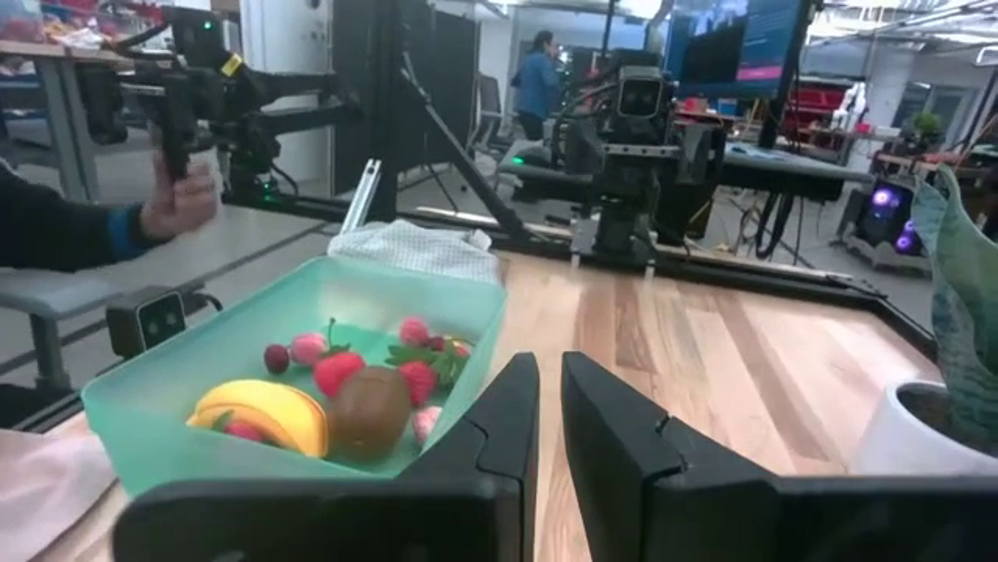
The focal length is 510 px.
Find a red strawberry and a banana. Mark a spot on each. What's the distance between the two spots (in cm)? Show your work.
Red strawberry: pixel (417, 373), depth ≈ 38.3 cm
Banana: pixel (272, 406), depth ≈ 32.3 cm
Offset in the image plane ≈ 8.4 cm
Depth offset = 38.3 - 32.3 = 6.0 cm
Total distance = √(offset in the image plane² + depth offset²) = √(8.4² + 6.0²) = 10.3 cm
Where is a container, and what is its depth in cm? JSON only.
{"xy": [150, 462], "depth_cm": 25.8}
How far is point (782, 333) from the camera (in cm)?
60.2
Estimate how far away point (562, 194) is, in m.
1.12
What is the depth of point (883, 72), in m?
4.45
